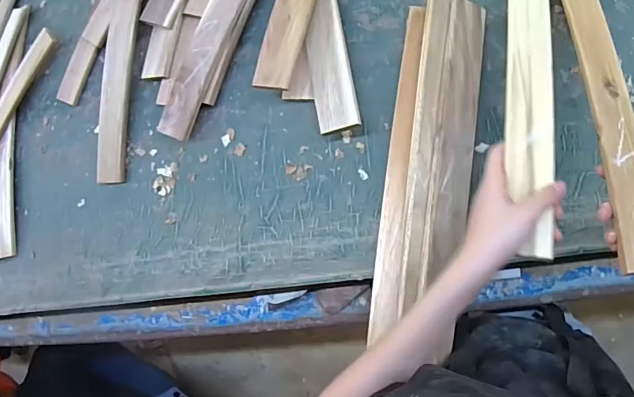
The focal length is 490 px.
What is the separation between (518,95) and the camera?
418 millimetres

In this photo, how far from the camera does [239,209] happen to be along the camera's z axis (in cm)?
57.1

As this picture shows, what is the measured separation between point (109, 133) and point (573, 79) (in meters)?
0.583

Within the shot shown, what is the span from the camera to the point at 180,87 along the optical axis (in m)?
0.573

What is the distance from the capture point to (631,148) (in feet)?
1.222

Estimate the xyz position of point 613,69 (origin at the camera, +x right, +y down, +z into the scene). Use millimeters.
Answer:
(286, -141, 406)

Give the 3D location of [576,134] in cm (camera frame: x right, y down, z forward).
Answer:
(28.6, -8.0, 48.6)

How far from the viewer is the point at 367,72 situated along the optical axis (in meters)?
0.552

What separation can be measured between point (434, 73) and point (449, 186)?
12.2 cm

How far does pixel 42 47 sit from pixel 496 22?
2.136ft

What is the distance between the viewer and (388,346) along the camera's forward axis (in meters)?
0.366

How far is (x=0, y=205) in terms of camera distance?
671 mm

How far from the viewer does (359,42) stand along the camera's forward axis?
0.550 m

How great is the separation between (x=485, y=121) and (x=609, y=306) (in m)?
0.967

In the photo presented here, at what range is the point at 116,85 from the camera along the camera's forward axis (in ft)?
1.977

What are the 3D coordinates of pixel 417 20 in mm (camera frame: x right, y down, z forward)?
(104, -204, 515)
